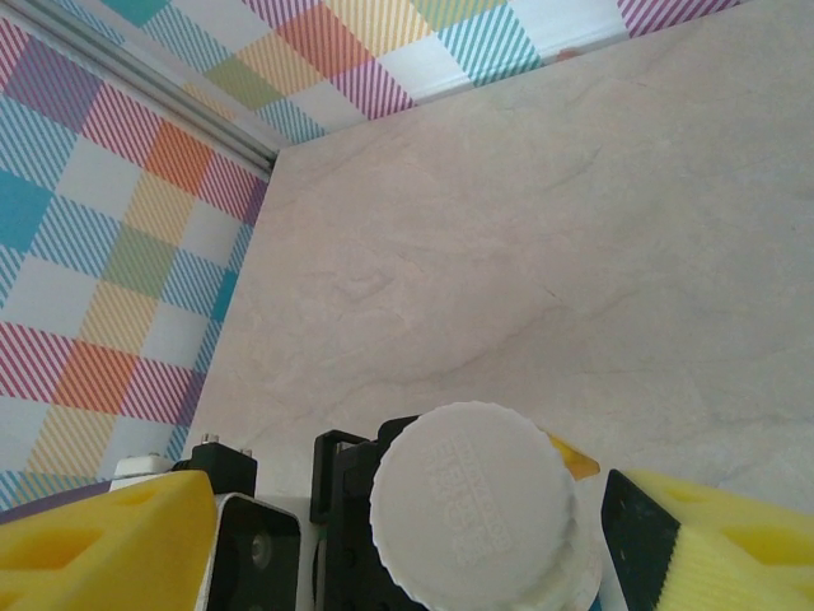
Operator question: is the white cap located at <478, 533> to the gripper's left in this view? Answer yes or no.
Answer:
No
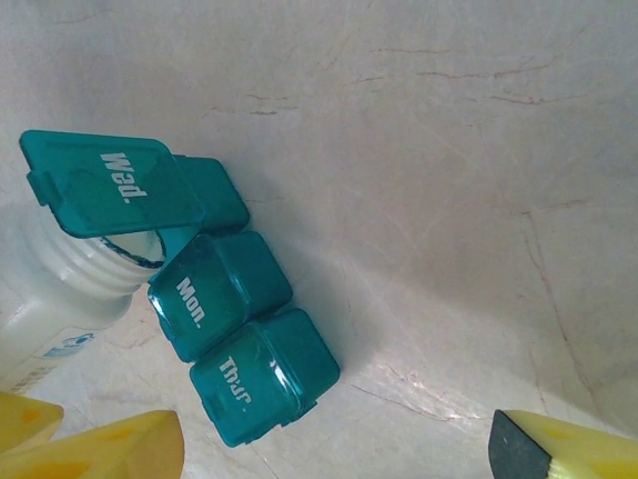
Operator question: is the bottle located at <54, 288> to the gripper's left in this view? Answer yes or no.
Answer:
Yes
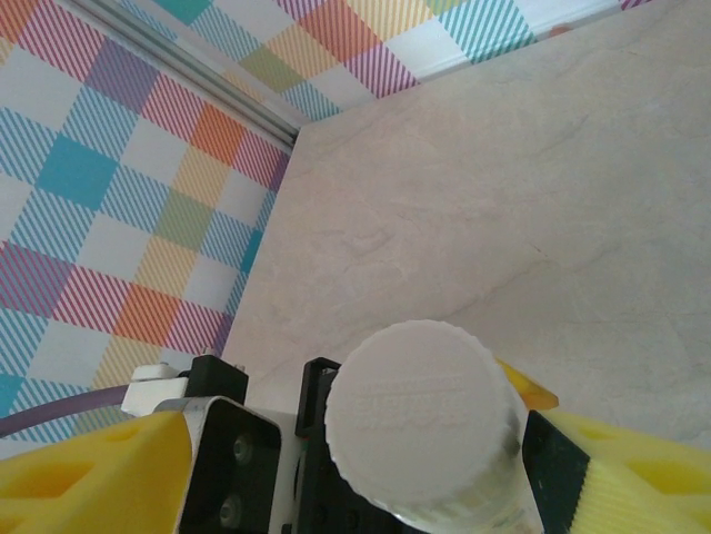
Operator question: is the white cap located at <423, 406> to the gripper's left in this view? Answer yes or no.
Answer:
No
